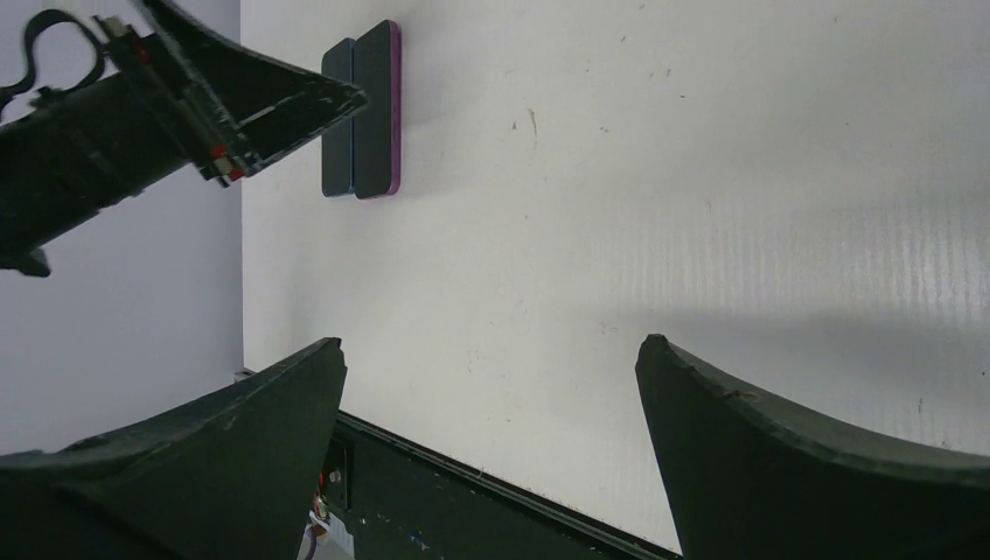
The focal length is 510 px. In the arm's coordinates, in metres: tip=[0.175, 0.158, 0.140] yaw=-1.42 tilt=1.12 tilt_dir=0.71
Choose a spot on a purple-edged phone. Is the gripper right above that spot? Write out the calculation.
Purple-edged phone: pixel (381, 106)
Spot straight below the gripper: (700, 319)
Offset right in the picture ≈ -0.275 m
Offset up in the picture ≈ 0.167 m
Picture right, in the arm's axes = (cos(yaw), sin(yaw)) = (cos(-1.42), sin(-1.42)) = (0.150, -0.989)
Picture up, in the arm's axes = (-sin(yaw), cos(yaw)) = (0.989, 0.150)
Move = offset right × picture right + offset up × picture up = -0.275 × (0.150, -0.989) + 0.167 × (0.989, 0.150) = (0.124, 0.297) m
Goal = tip + move = (0.175, 0.158) + (0.124, 0.297) = (0.299, 0.455) m
Distance to move = √(0.124² + 0.297²) = 0.322 m
Lined up (within 0.02 m)? 0.322 ≥ 0.02, so no
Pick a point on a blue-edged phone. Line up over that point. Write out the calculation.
Blue-edged phone: pixel (337, 161)
Spot straight below the gripper: (700, 319)
Offset right in the picture ≈ -0.362 m
Offset up in the picture ≈ 0.136 m
Picture right, in the arm's axes = (cos(yaw), sin(yaw)) = (cos(-1.42), sin(-1.42)) = (0.150, -0.989)
Picture up, in the arm's axes = (-sin(yaw), cos(yaw)) = (0.989, 0.150)
Move = offset right × picture right + offset up × picture up = -0.362 × (0.150, -0.989) + 0.136 × (0.989, 0.150) = (0.080, 0.378) m
Goal = tip + move = (0.175, 0.158) + (0.080, 0.378) = (0.255, 0.536) m
Distance to move = √(0.080² + 0.378²) = 0.386 m
Lined up before the move (within 0.02 m)? 0.386 ≥ 0.02, so no
